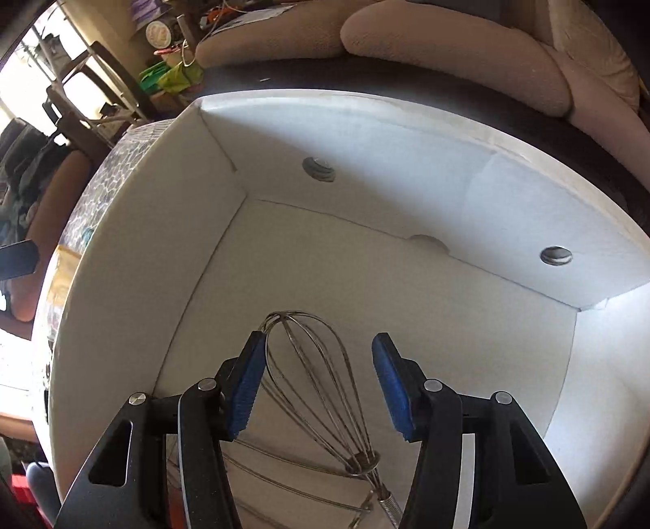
Please tell me the depth of the spot at pixel x=412, y=351 as seen from the camera.
Answer:
approx. 140 mm
Please give distance of the spot at pixel x=460, y=240 from the spot at pixel x=412, y=351.
Answer:
approx. 73 mm
Estimate how far from the lens the spot at pixel x=347, y=273 is.
Answer:
approx. 164 mm
Could you figure out which of the spot at pixel x=315, y=381 and the spot at pixel x=422, y=210 is farther away?
Answer:
the spot at pixel x=315, y=381
Taking the spot at pixel x=344, y=144 as the reference, how far behind it is the spot at pixel x=460, y=240 in depth?
Answer:
approx. 24 mm
Could you work out the distance between the spot at pixel x=422, y=210 and the spot at pixel x=259, y=431?
Answer:
approx. 171 mm
Give the depth of the spot at pixel x=259, y=431 relative to the camera.
Answer:
approx. 140 mm
